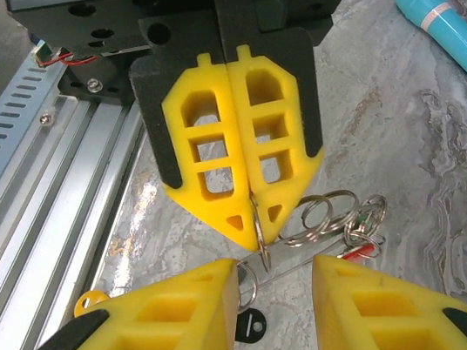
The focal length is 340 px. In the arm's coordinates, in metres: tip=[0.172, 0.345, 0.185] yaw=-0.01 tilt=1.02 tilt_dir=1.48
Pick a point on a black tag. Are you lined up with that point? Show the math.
Black tag: at (250, 323)
Going straight down, the gripper lands at: (244, 328)
Gap right in the image ≈ 0.004 m
Gap up in the image ≈ 0.003 m
Image right, in the arm's axes = (cos(yaw), sin(yaw)) = (cos(-0.01), sin(-0.01)) = (1.000, -0.010)
Image up, in the arm's axes = (-sin(yaw), cos(yaw)) = (0.010, 1.000)
Move = gap right × image right + gap up × image up = 0.004 × (1.000, -0.010) + 0.003 × (0.010, 1.000) = (0.004, 0.003) m
New position = tip + move = (0.172, 0.345) + (0.004, 0.003) = (0.176, 0.348) m
Length of the move = √(0.004² + 0.003²) = 0.005 m
Lined up (within 0.02 m)? 0.005 < 0.02, so yes
